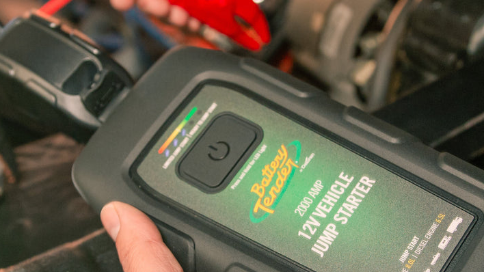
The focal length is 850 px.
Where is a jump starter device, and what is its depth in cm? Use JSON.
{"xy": [318, 212], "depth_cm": 38.1}
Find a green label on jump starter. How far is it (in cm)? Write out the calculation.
Location: (306, 199)
Endpoints: (165, 131), (445, 266)
Size in the image = √((445 − 165)² + (266 − 131)²) = 311 px
True size ≈ 14.1 cm
Depth = focal length × true size ÷ size in the image = 850 × 14.1 ÷ 311 = 38.5 cm
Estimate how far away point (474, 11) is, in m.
0.52
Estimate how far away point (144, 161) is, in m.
0.41
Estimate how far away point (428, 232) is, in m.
0.38
